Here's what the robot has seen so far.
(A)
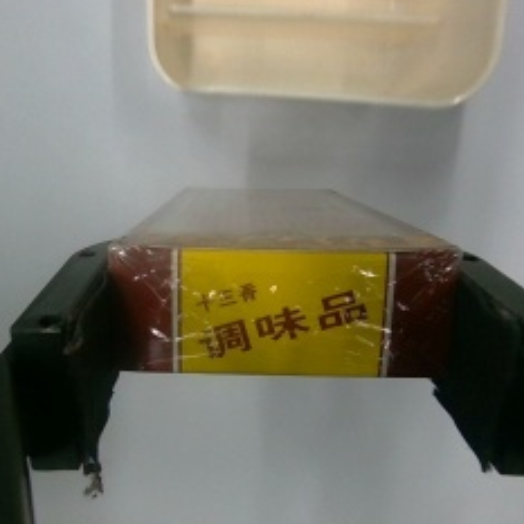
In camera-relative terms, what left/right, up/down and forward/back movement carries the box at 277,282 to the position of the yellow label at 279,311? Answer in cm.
0.0 cm to the right / 0.4 cm down / 0.1 cm forward
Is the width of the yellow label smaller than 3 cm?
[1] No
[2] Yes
2
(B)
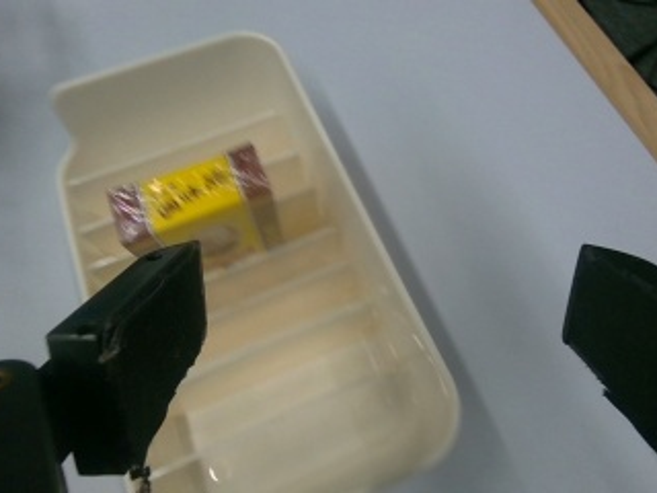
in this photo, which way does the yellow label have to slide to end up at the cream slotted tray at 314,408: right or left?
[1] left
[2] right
2
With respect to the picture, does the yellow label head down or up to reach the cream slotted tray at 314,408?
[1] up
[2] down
2
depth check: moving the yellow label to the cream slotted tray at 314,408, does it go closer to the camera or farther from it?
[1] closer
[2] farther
2
